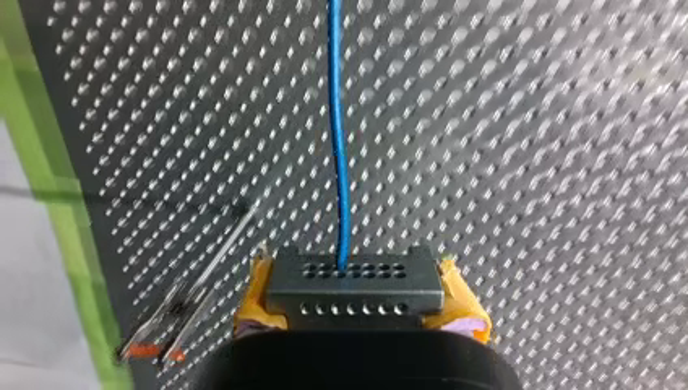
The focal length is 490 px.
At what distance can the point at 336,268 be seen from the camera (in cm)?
12.2

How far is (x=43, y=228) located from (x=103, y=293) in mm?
82

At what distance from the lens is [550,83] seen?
313 millimetres

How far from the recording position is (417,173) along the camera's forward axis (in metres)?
0.360

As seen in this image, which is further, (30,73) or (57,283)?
(57,283)

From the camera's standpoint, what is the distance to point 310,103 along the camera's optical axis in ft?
1.142

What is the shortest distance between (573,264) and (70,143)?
412 mm

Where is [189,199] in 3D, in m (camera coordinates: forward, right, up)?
(0.410, -0.132, 0.008)

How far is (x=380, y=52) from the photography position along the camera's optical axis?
12.77 inches

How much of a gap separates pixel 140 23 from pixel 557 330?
0.397 m

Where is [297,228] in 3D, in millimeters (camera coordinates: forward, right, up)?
(403, -40, -16)

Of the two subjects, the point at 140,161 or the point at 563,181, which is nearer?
the point at 563,181

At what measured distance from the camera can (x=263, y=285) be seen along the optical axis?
0.123 m

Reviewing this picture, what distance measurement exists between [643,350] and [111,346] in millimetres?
506

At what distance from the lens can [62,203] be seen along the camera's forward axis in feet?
1.437

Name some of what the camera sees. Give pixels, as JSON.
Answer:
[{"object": "blue cable", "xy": [338, 122]}]

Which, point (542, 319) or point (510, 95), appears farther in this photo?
point (542, 319)

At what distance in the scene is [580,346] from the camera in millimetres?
408
